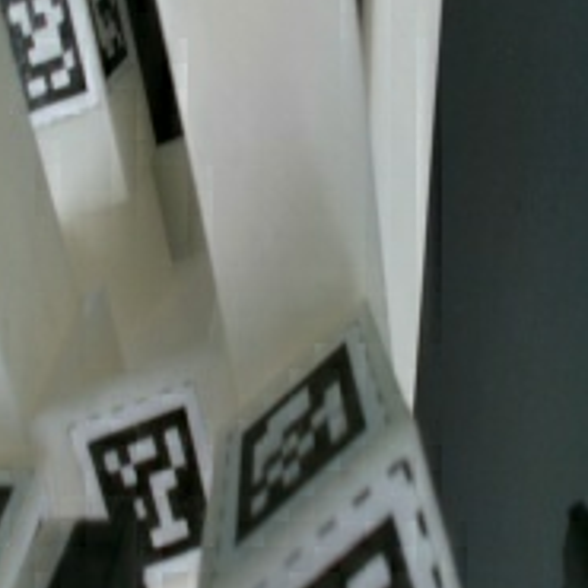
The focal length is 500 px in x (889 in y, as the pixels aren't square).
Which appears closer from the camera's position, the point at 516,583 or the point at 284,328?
the point at 284,328

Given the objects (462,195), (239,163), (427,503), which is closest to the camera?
(427,503)

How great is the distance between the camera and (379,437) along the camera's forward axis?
60mm

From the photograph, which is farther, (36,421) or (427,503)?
(36,421)

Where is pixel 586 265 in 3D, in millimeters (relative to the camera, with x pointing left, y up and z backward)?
(-119, 7, -199)

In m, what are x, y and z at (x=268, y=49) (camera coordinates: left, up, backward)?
(0.004, 0.022, -0.081)

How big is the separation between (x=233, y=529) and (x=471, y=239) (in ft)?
0.51

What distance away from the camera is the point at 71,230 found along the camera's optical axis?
0.538 feet

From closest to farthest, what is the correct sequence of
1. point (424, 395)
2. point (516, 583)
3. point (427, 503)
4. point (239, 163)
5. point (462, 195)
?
point (427, 503) → point (239, 163) → point (462, 195) → point (424, 395) → point (516, 583)

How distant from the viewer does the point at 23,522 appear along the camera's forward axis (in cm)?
8.6

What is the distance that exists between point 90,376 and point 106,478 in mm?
15

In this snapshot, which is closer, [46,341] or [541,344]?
[46,341]

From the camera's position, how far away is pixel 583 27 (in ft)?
0.58

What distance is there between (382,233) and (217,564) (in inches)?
4.32

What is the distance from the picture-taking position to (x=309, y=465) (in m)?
0.07

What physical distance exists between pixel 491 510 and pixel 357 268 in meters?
0.17

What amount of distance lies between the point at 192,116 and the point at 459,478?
18.0 cm

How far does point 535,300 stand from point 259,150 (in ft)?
0.52

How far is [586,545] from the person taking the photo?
0.245ft

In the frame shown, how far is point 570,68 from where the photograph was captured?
18.1cm

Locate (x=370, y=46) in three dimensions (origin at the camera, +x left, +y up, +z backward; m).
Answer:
(-0.023, 0.042, -0.150)

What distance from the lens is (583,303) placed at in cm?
20.4

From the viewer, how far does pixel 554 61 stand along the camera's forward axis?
180 mm
